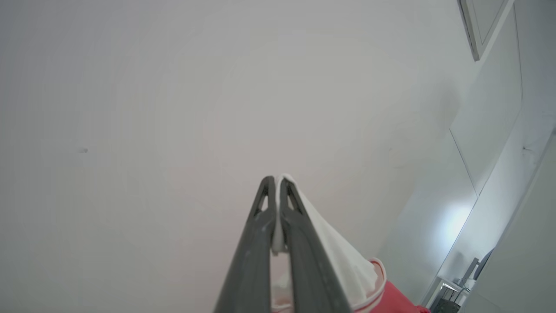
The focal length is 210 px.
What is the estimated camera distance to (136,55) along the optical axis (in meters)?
0.26

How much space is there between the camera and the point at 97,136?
0.26m

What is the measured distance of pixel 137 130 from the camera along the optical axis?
0.27 meters

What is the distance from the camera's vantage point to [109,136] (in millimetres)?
259

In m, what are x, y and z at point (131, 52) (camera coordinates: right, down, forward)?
(-0.177, -0.116, 0.260)

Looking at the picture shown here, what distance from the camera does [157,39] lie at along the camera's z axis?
27.1 centimetres

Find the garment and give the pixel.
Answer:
(348, 261)

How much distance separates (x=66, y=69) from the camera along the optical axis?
23.6 centimetres

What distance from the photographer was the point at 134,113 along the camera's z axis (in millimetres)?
261

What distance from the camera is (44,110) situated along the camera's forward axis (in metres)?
0.24

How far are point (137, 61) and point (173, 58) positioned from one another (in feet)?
0.14

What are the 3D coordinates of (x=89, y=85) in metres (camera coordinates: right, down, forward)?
(-0.221, -0.072, 0.248)

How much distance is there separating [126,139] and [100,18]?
14.3cm
